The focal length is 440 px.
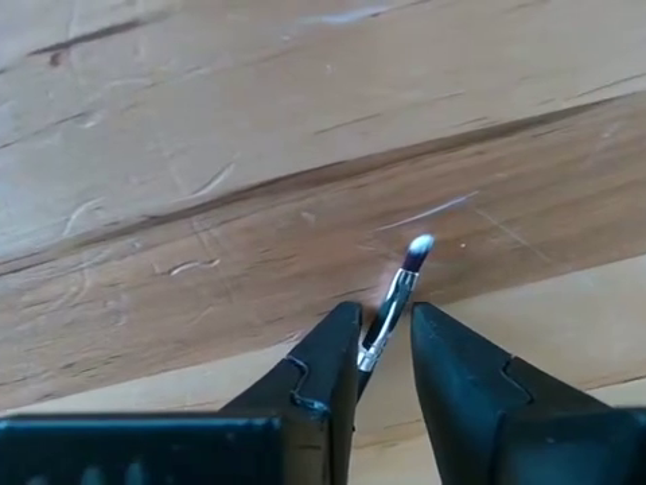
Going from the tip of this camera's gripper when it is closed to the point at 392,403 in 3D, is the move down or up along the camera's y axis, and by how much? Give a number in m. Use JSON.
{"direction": "down", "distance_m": 0.024}

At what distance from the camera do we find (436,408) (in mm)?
85

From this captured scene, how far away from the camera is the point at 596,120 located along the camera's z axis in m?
0.088

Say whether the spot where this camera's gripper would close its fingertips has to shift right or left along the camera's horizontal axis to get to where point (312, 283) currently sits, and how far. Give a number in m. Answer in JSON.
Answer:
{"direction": "left", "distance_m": 0.020}

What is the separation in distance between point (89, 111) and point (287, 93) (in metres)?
0.033

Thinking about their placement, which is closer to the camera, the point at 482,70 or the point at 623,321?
the point at 482,70

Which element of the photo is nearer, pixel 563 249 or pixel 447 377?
pixel 447 377

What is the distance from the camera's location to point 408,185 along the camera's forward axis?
0.090m

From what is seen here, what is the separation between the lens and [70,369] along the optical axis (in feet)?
0.331

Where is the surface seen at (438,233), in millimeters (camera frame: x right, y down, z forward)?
(26, -2, 97)

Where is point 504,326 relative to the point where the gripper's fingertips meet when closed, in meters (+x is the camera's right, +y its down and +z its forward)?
(0.029, 0.003, 0.003)

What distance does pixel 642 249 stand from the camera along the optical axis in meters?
0.106

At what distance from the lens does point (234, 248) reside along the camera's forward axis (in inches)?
3.62

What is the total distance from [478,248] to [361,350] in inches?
1.46

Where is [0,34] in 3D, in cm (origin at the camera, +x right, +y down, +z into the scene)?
(-4.8, -3.1, 6.9)

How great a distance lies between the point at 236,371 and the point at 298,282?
0.093 feet

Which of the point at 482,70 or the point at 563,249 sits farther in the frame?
the point at 563,249

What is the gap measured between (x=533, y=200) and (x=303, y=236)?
52 mm

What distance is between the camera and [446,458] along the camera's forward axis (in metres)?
0.080

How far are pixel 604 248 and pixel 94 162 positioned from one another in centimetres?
11.3

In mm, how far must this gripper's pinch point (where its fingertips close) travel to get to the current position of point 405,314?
4

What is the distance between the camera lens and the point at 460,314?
10.7 centimetres

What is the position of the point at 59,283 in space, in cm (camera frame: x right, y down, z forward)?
(-5.2, 0.8, 9.0)

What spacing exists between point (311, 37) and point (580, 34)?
0.050 meters

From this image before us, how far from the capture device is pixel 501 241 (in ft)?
0.327
